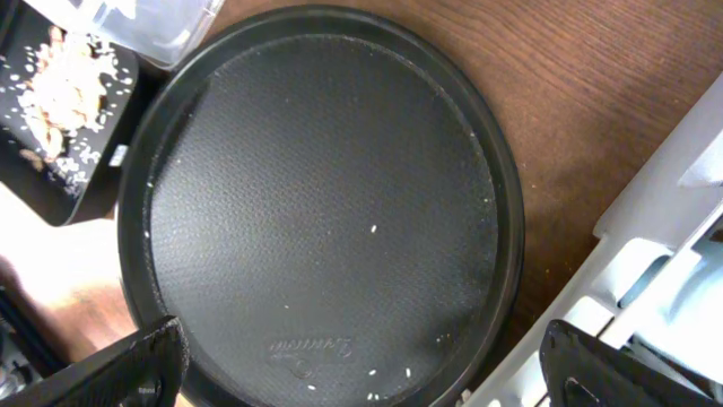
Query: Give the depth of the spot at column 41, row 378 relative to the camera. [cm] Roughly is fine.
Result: roughly 37 centimetres
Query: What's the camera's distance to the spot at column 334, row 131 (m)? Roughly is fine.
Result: roughly 0.31 metres
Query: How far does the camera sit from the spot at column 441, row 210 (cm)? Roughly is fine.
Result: roughly 28 centimetres
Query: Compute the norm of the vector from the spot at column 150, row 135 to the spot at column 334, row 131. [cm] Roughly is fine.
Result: roughly 18 centimetres
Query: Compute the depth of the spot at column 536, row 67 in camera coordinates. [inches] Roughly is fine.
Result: roughly 11 inches
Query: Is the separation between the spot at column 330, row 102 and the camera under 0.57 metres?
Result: yes
